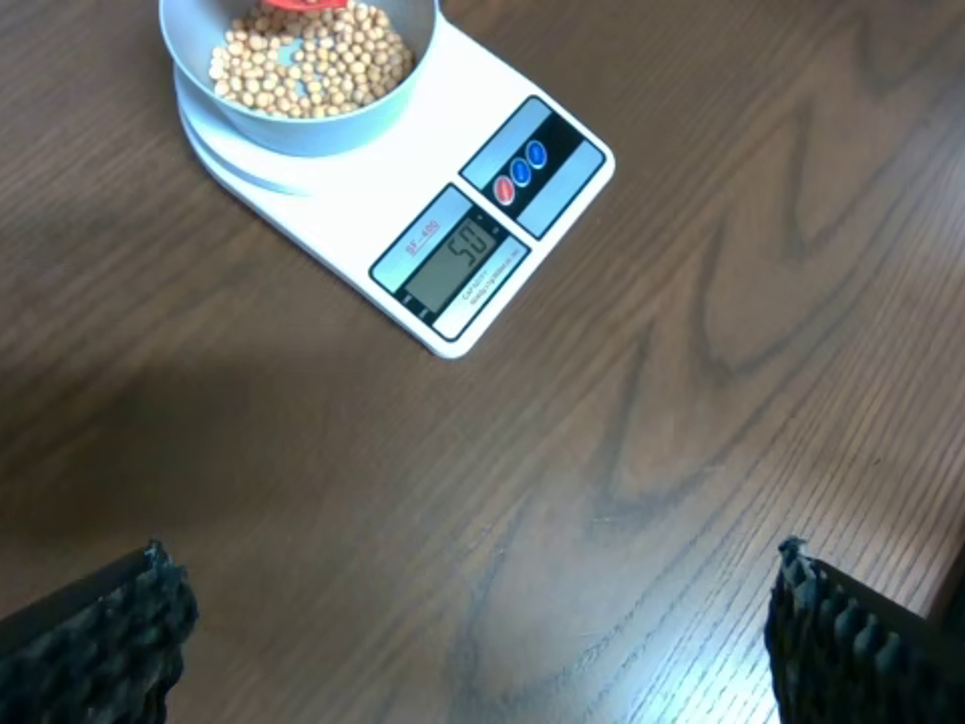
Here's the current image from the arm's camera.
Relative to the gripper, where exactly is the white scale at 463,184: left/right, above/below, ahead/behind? left 11 millimetres, up 5 millimetres and forward 277 millimetres
